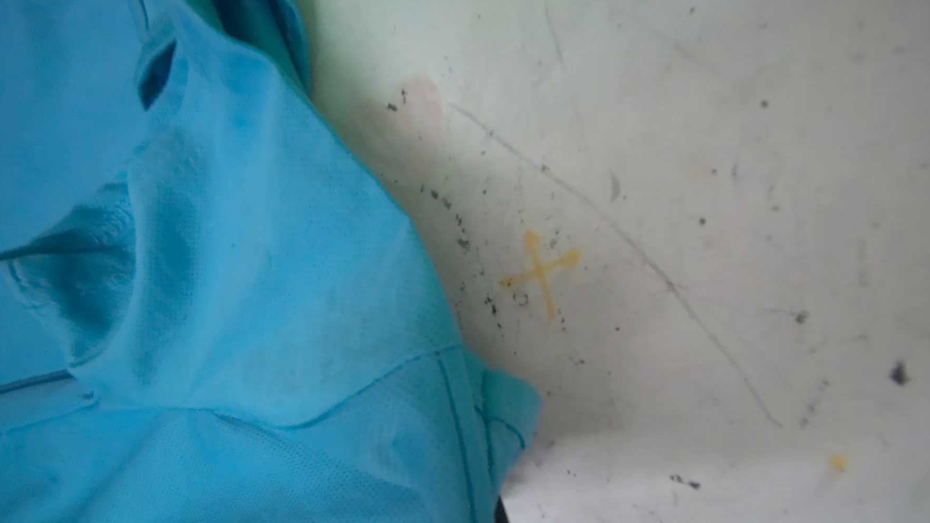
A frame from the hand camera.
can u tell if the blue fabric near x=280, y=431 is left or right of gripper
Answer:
left
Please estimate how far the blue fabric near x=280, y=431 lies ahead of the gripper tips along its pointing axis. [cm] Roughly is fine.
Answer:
3 cm
